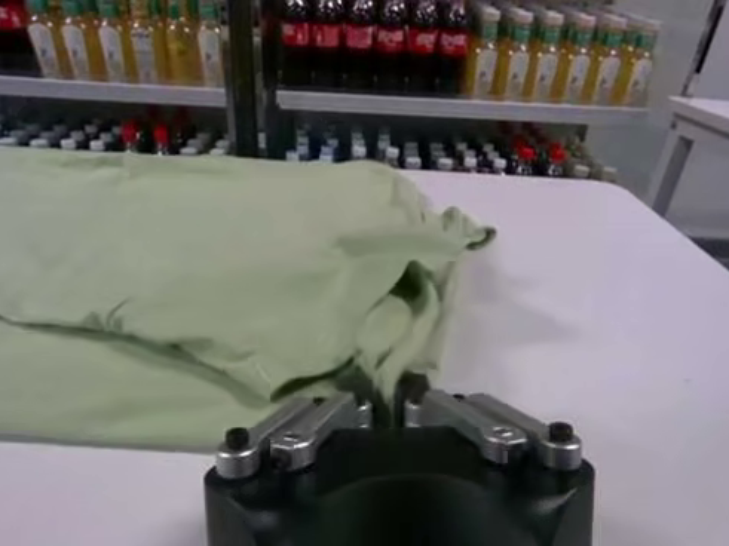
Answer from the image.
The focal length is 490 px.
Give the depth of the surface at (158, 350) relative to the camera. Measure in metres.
The camera is 0.26 m from the surface at (158, 350).
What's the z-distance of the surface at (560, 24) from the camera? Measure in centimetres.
The camera is 108 cm from the surface at (560, 24).
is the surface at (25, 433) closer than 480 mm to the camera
yes
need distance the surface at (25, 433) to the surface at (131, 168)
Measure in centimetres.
It's about 31 cm.
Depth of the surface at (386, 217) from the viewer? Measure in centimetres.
Looks like 41 cm.
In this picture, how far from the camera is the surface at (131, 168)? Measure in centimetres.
It's roughly 46 cm from the lens.
